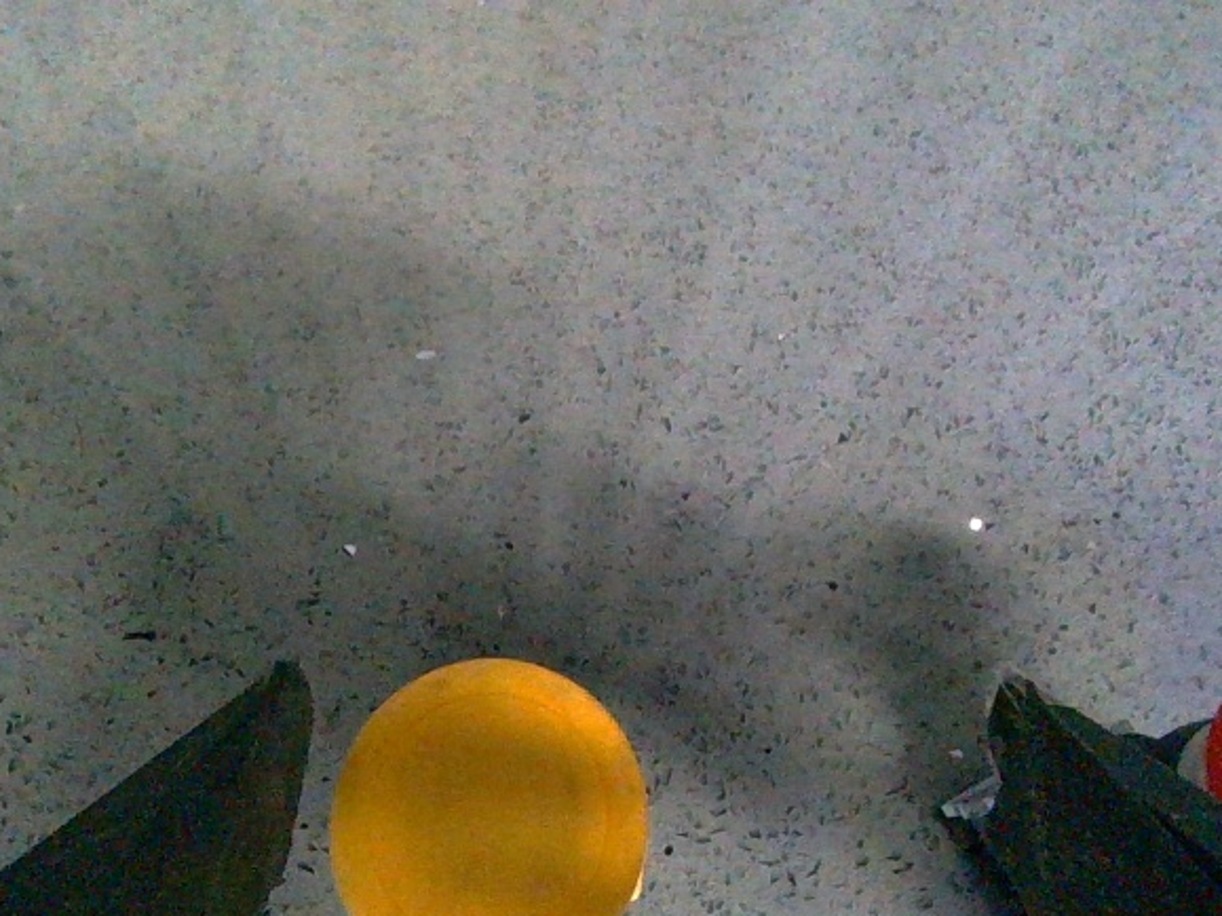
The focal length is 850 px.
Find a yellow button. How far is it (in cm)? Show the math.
Pixel: (490, 830)
Opposite edges: (330, 827), (648, 827)
Size in the image = 648 - 330 = 318 px
Physical size: about 3.7 cm
Distance = focal length * physical size / size in the image = 850 * 3.7 / 318 = 9.9 cm
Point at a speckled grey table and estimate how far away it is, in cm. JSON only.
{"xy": [739, 317], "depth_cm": 22.5}
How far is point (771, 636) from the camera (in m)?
0.18
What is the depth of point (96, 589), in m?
0.19
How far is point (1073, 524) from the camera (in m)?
0.20
